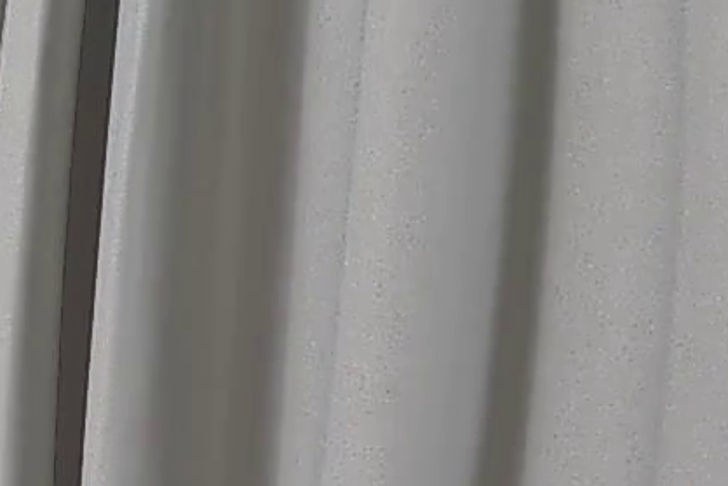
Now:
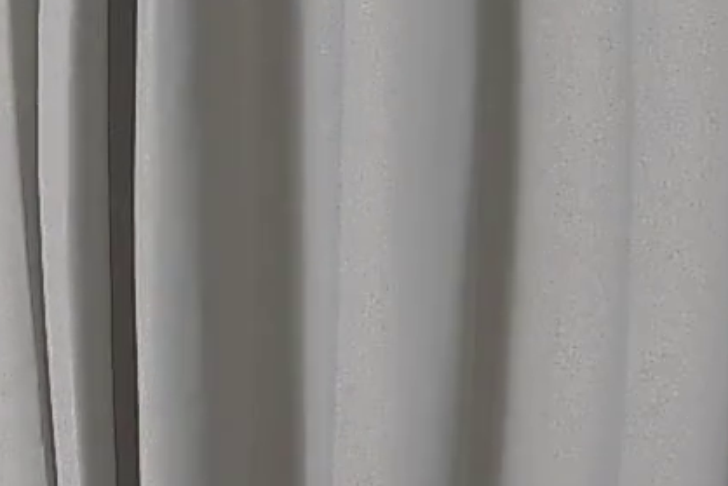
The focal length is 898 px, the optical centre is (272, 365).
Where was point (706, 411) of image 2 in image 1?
out of view
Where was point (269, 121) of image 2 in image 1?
[242, 416]
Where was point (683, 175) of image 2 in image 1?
out of view
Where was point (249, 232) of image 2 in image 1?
out of view
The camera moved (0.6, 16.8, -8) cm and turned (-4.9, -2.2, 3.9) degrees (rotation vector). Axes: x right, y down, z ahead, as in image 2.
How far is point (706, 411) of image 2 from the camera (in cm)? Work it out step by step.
In image 1: out of view, so can't triangulate
Depth by eye ≈ 64.4 cm
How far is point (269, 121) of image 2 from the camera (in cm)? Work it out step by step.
In image 1: (242, 416)
Lens distortion: small
Without the rotation = (242, 416) rotated by (4.9, 2.2, -3.9) degrees = (277, 340)
Parallax in y = 340 − 121 = 219 px
Pixels from centre = 340 − 365 = -25 px
Depth = (focal length × move down − pixels from centre × move ahead) / parallax = (898 × 16.8 − (-25) × (-8)) / 219 = (15086.4 − 200) / 219 = 14886.4 / 219 = 68.0 cm
